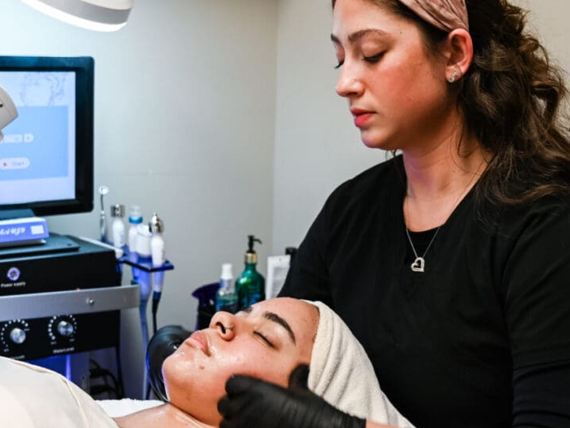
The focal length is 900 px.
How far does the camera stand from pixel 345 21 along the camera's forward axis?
138 centimetres

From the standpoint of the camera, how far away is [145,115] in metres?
2.39

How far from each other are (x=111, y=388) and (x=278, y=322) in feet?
3.67

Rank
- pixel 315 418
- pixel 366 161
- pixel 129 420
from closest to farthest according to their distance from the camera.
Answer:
1. pixel 315 418
2. pixel 129 420
3. pixel 366 161

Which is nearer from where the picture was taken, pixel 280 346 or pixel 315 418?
pixel 315 418

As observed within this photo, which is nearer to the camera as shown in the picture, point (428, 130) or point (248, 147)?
point (428, 130)

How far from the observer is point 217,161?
2.55 metres

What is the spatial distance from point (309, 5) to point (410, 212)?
1.20 meters

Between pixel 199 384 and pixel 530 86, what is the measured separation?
2.19ft

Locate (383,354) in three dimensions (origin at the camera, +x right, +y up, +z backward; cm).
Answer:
(15, -22, -138)

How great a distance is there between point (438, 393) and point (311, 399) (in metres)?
0.30

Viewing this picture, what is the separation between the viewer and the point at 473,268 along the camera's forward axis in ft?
4.22

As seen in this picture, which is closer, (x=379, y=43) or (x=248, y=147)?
(x=379, y=43)

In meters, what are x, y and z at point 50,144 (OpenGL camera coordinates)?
(-0.52, 0.15, -2.00)

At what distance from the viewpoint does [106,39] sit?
2294 mm

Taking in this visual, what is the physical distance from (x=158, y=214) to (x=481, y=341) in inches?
52.3

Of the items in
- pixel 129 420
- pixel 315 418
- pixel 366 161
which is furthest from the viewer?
pixel 366 161

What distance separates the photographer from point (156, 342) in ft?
5.52

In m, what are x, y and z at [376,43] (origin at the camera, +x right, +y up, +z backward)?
(0.13, 0.25, -1.34)

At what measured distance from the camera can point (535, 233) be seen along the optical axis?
48.3 inches

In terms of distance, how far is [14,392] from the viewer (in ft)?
3.21

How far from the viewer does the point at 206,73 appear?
2.49 m

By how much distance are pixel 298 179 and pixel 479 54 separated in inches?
48.5
